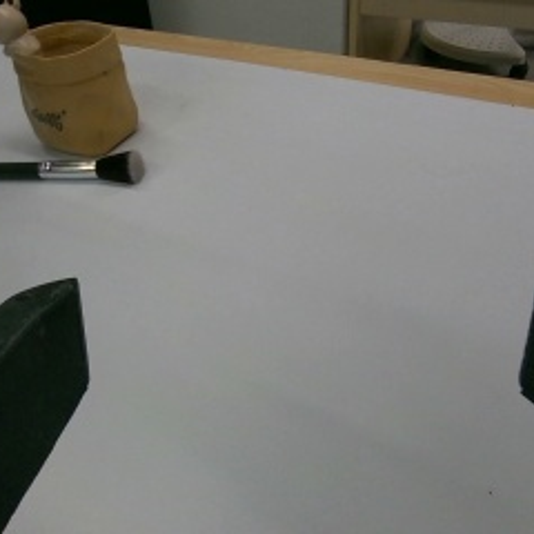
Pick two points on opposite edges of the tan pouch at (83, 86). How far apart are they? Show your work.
True size ~ 7.5 cm
Opposite edges: (25, 103), (126, 74)
Size in the image = sqrt((126 - 25)**2 + (103 - 74)**2) = 105 px
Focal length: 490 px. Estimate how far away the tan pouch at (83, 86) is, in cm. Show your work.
Depth = focal length * true size / size in the image = 490 * 7.5 / 105 = 35.0 cm
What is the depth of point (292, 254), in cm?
27.2
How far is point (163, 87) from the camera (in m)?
0.449
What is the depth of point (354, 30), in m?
1.434
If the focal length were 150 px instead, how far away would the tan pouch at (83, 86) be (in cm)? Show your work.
Depth = focal length * true size / size in the image = 150 * 7.5 / 105 = 10.7 cm
